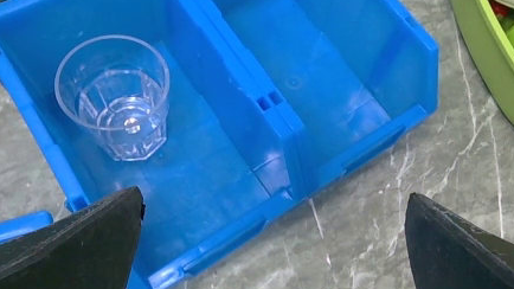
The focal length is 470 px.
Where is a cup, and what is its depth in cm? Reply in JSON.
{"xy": [111, 79], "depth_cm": 40.1}
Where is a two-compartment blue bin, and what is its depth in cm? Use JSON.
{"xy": [304, 70], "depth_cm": 48.7}
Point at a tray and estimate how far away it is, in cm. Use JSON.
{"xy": [509, 82], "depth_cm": 46.0}
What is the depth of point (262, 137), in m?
0.365
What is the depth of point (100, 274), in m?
0.117
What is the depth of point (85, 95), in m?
0.389
